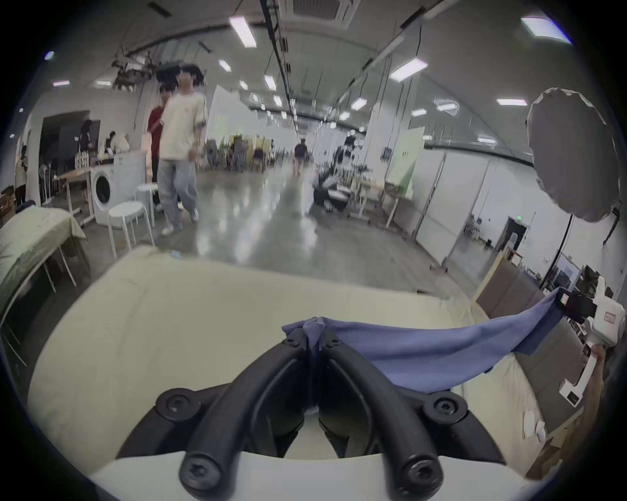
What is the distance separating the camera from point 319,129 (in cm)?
602.9

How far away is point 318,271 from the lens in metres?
1.721

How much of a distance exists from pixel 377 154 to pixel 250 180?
12.470 feet

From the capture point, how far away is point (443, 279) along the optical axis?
220.1 cm

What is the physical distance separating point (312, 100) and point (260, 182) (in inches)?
166.84

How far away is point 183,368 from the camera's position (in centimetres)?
31.2

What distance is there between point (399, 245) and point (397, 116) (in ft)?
14.604

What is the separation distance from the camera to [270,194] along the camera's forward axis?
3785 millimetres

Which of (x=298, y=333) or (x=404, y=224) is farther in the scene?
(x=404, y=224)

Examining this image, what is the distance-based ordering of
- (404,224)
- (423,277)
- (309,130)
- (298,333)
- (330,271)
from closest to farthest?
(298,333) → (330,271) → (423,277) → (404,224) → (309,130)

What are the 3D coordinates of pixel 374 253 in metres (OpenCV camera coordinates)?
(0.793, 0.034, 2.353)

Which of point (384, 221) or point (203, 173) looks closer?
point (384, 221)

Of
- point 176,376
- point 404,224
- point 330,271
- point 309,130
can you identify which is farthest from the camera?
point 309,130

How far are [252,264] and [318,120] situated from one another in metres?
6.729

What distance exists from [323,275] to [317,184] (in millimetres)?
2719

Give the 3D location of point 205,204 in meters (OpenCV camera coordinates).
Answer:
(-1.704, -0.735, 2.567)

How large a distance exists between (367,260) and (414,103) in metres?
5.794

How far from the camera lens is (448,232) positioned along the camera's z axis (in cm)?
234.7

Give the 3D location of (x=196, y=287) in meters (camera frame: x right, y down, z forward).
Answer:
(-0.404, 0.125, 0.552)

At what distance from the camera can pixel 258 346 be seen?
0.440 meters

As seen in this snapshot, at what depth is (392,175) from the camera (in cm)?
365.1

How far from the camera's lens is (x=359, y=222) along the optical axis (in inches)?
135.04

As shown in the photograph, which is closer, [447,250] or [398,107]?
[447,250]
